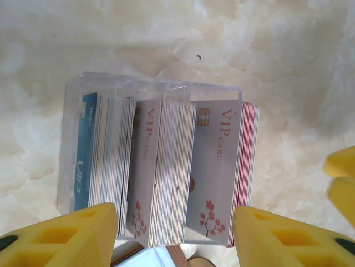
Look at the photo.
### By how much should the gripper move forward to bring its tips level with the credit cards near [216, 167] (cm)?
About 4.4 cm along the axis.

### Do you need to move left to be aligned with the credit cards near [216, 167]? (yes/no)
No.

